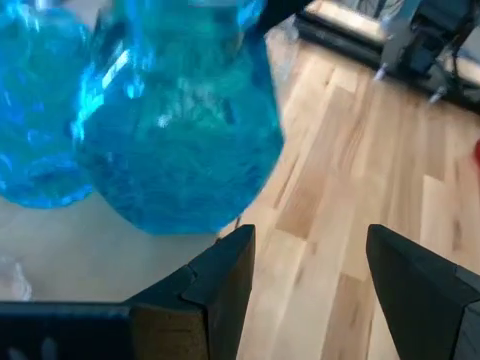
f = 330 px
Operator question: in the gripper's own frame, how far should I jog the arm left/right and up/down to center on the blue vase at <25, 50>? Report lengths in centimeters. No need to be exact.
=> It's 10 cm left and 6 cm up.
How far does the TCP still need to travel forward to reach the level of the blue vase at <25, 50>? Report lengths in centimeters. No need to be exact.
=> About 3 cm.
